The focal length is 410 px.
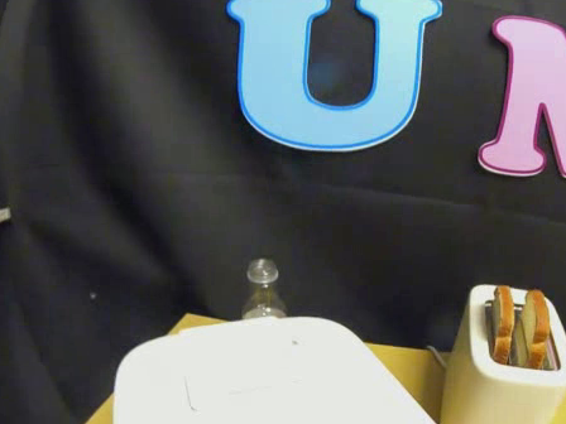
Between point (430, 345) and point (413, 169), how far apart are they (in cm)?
35.5

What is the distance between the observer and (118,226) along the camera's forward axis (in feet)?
2.376

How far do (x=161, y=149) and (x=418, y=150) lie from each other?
0.415m

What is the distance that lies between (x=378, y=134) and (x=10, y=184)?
705 mm

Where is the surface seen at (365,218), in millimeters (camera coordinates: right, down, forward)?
(129, 11, 626)

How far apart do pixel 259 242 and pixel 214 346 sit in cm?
34.1

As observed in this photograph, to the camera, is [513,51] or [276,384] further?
[513,51]

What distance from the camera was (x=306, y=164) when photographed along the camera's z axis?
24.74 inches

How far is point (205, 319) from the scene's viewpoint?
2.319 feet

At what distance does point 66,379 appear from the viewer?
0.773m

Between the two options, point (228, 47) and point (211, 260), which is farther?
point (211, 260)

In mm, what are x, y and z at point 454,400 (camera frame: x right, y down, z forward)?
(200, 251, 397)

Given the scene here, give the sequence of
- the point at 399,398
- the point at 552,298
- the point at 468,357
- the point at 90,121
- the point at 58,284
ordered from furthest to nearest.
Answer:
the point at 58,284, the point at 90,121, the point at 552,298, the point at 468,357, the point at 399,398

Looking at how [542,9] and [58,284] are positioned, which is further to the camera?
[58,284]

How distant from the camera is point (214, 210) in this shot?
0.671 m

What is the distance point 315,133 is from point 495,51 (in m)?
0.318

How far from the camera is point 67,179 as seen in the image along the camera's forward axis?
0.707m

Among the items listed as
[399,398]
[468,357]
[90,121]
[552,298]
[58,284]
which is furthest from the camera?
[58,284]

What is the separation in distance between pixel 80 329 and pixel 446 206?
0.788m

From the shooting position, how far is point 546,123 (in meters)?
0.517

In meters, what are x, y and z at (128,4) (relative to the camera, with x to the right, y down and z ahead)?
(-0.288, -0.433, 0.603)

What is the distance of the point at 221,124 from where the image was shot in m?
0.645

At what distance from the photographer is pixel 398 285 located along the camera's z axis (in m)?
0.638
